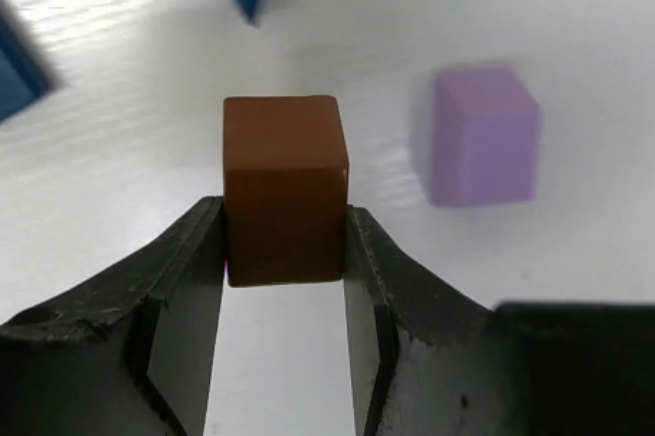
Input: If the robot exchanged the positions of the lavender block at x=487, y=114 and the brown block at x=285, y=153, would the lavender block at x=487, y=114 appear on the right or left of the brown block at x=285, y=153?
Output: left
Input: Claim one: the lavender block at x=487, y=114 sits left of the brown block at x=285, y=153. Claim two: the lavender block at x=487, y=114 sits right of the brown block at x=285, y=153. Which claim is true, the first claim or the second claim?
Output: the second claim
